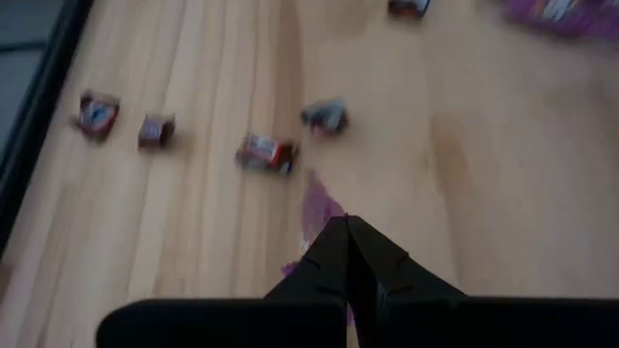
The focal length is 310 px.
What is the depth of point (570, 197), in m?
0.23
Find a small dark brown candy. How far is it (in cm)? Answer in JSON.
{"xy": [158, 129], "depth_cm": 27.7}
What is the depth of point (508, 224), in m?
0.23
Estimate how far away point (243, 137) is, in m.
0.29
